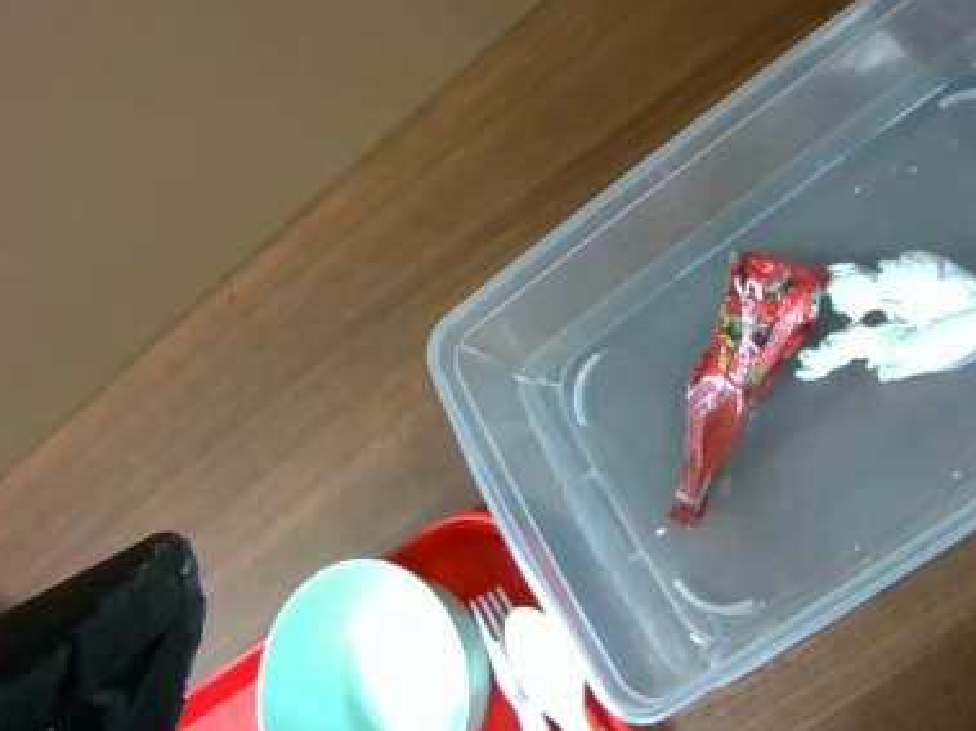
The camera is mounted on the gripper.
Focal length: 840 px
Operator: Would you be wrong to say the white tissue is in neither the centre nor the left of the picture?
Robot: No
Operator: A mislabeled point sits on the red wrapper although it was supposed to mark the white tissue. Is the mistake an offset to the right or left?
Robot: Left
Operator: The red wrapper would end up on which side, right or left, if the picture were turned through 180°?
Robot: Left
